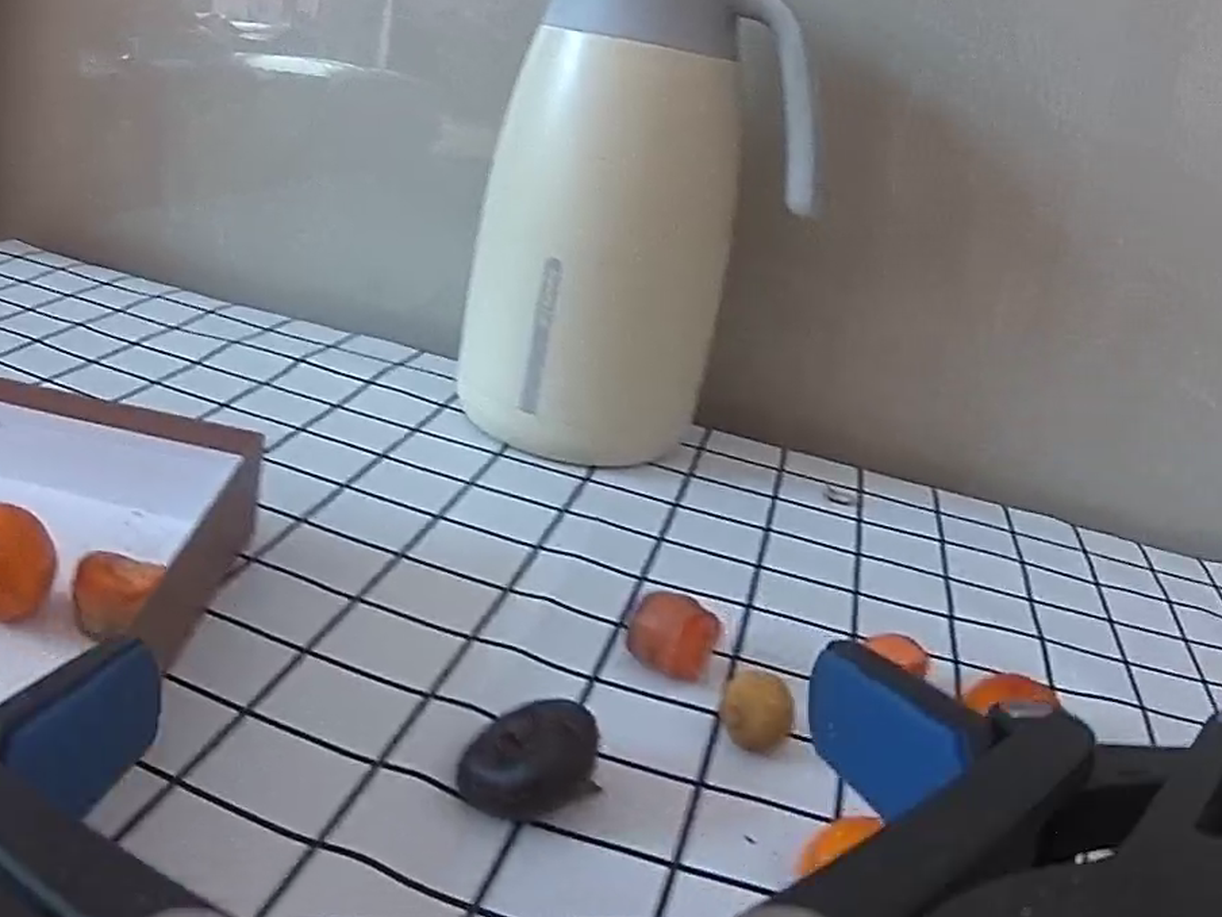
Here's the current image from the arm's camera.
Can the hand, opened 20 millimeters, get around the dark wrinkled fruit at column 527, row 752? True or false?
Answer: False
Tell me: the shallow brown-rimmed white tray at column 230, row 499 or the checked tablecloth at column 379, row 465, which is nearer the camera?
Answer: The shallow brown-rimmed white tray
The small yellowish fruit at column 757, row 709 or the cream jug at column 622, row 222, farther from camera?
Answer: The cream jug
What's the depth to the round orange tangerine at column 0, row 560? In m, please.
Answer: 0.307 meters
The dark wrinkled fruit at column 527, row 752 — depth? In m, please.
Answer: 0.278 meters
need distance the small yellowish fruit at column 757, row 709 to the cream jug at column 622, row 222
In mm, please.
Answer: 250 millimeters
